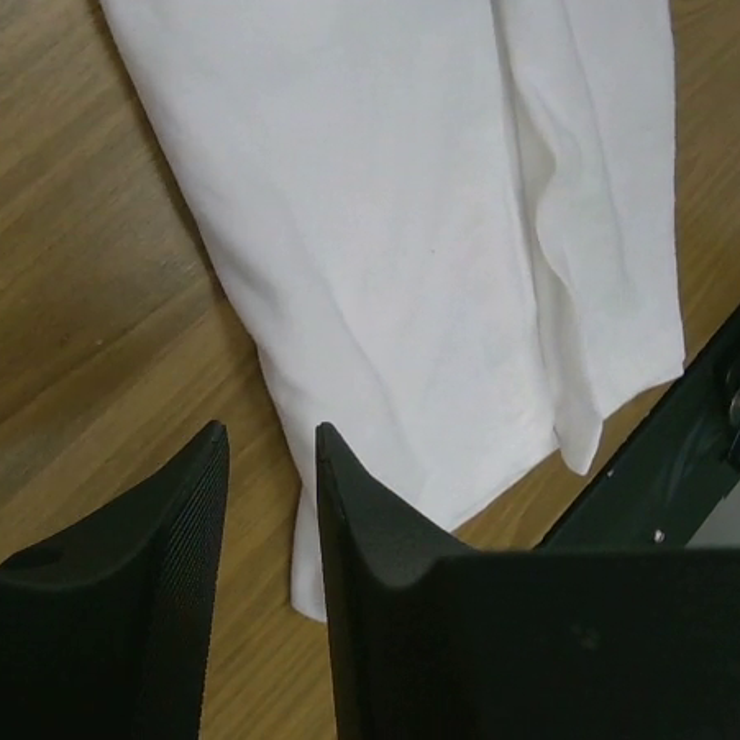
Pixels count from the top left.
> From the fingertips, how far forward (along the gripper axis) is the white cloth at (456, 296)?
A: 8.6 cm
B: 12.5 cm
A
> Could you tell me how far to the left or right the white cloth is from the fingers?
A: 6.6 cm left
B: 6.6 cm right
B
